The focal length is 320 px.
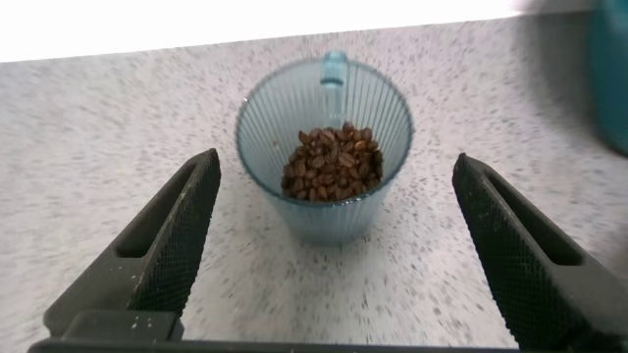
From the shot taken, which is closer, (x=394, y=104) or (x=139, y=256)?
(x=139, y=256)

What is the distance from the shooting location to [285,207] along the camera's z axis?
0.147 m

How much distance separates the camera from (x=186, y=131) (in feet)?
0.955

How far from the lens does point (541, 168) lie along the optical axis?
0.245 meters

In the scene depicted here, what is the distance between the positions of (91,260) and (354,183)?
0.694ft

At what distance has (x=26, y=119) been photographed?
31.5 cm

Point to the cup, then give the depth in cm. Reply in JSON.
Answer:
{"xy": [329, 212], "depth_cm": 14.4}

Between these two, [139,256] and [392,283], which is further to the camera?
[392,283]

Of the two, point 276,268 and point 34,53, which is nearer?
point 276,268

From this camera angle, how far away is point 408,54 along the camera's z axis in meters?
0.307

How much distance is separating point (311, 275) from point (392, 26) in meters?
0.261

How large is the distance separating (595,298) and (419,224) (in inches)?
6.70

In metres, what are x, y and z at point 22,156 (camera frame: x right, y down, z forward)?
(-0.269, -0.018, 0.295)

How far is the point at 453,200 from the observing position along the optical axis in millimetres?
241

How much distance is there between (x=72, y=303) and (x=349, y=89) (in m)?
0.154

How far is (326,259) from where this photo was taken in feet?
0.754

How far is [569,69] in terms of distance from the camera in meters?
0.283

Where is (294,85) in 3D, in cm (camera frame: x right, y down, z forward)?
(-0.7, -5.0, 17.6)
